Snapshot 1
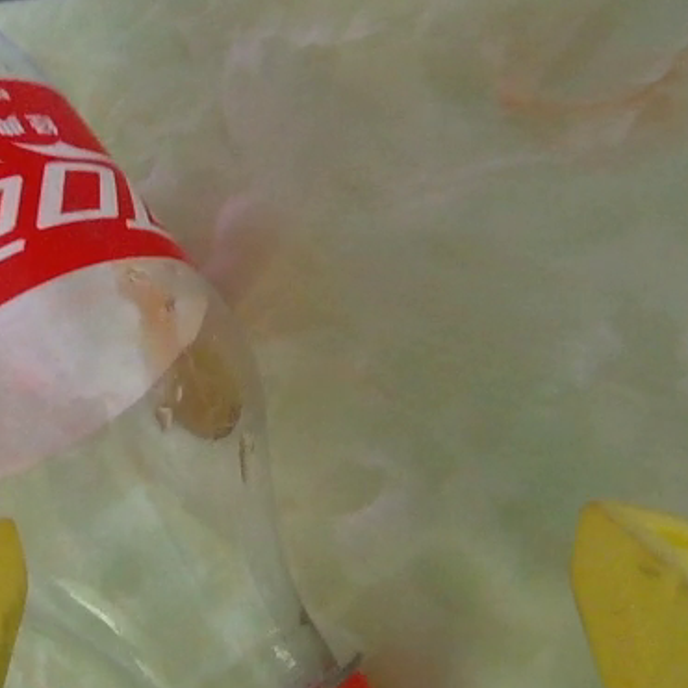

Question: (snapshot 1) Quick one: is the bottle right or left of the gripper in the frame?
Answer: Left

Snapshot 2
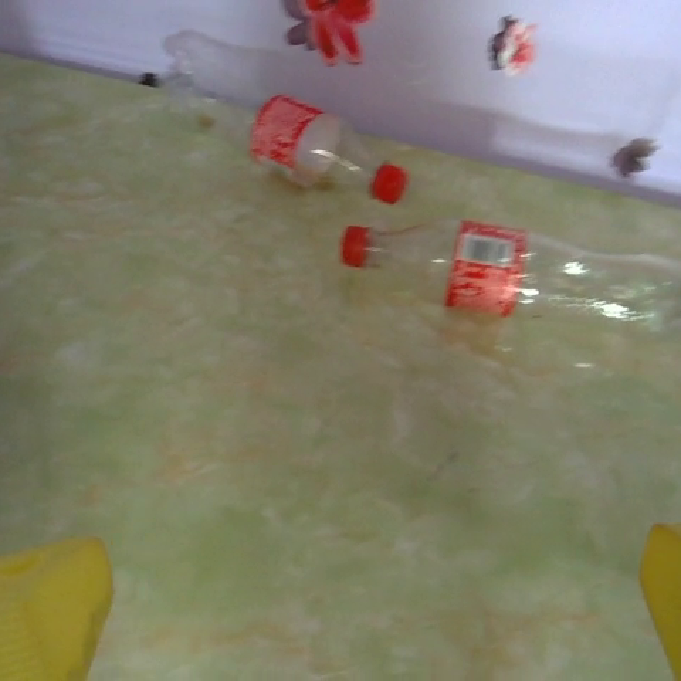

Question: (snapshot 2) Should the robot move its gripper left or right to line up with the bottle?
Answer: Right

